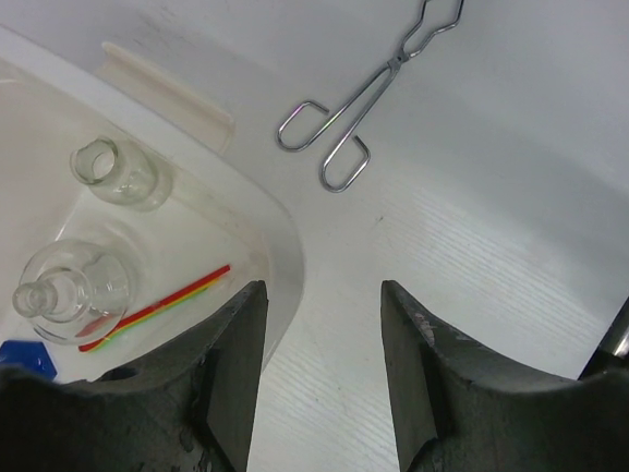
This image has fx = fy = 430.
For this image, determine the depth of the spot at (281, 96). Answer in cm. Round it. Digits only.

35

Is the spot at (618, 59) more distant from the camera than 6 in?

Yes

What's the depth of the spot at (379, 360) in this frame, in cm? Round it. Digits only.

35

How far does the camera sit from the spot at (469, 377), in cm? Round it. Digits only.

7

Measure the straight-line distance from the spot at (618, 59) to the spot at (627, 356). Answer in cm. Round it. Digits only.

24

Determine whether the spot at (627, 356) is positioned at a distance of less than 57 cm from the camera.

Yes

